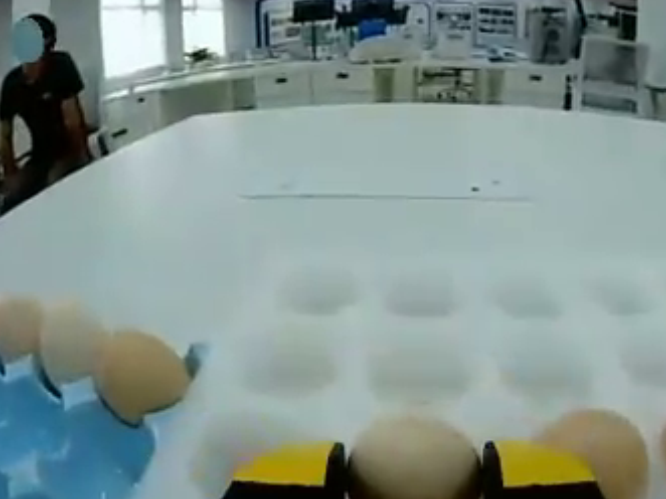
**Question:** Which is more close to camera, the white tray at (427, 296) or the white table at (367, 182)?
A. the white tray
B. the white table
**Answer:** A

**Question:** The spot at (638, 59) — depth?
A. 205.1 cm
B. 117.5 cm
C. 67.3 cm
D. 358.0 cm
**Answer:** A

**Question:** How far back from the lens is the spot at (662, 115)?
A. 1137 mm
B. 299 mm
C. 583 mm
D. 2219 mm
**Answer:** D

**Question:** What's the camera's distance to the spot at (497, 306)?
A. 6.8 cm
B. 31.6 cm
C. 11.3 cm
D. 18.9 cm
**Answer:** D

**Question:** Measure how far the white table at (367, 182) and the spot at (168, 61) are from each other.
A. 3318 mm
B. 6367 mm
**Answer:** B

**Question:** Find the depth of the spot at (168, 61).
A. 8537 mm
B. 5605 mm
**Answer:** B

